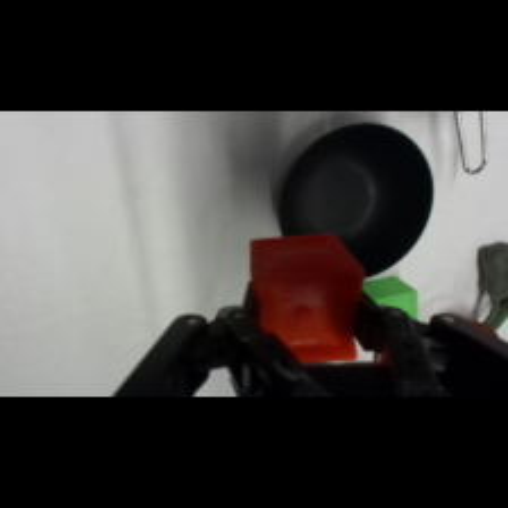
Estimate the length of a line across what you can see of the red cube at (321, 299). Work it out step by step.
Actual size ≈ 4.8 cm
Edges: (257, 299), (357, 299)
Size in the image = 357 - 257 = 100 px
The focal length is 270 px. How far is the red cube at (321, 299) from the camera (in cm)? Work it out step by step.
Depth = focal length * actual size / size in the image = 270 * 4.8 / 100 = 13.0 cm
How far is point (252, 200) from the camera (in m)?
0.36
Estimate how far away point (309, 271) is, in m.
0.13
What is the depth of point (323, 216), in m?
0.36
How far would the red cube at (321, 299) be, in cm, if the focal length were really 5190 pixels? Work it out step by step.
Depth = focal length * actual size / size in the image = 5190 * 4.8 / 100 = 249.1 cm
